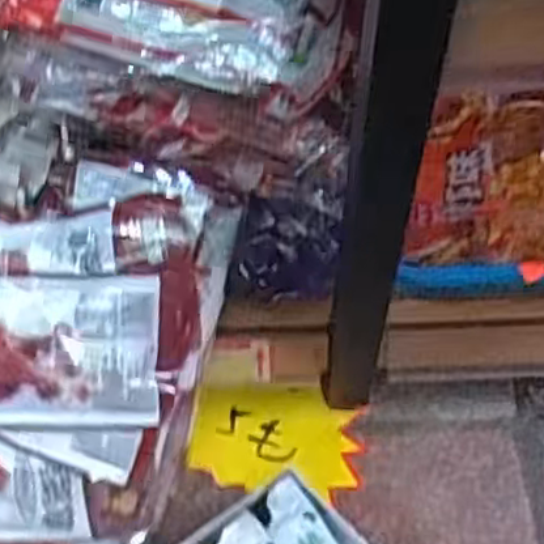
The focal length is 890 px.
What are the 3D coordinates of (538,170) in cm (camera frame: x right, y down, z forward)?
(17.1, -6.6, 59.8)

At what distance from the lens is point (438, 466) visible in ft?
2.300

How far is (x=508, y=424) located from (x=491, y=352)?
0.320ft

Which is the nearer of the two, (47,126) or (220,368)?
(47,126)

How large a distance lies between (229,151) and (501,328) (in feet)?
0.761

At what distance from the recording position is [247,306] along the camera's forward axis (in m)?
0.617

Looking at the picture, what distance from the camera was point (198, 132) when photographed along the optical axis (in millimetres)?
551

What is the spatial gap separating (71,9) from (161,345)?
204mm

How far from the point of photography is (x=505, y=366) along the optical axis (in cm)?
65.2

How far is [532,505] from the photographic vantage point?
0.688 m

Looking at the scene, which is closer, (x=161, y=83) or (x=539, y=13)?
(x=539, y=13)

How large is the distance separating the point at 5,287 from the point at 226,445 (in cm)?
26.7

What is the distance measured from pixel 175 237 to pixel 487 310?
9.48 inches

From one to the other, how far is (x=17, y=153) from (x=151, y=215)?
0.338ft

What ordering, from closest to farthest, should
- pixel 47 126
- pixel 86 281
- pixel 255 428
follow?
1. pixel 86 281
2. pixel 47 126
3. pixel 255 428

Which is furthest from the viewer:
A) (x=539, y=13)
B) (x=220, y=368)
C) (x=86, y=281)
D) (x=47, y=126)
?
(x=220, y=368)

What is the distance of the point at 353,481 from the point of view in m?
0.696

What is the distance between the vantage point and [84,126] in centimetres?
54.9

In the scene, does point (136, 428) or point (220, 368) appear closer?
point (136, 428)

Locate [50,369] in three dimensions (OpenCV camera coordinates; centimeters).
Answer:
(-12.7, 5.6, 50.6)

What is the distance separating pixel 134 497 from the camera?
549 millimetres

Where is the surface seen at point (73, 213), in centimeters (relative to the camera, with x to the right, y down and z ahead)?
(-11.8, -3.5, 52.2)

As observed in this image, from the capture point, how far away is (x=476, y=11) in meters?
0.375
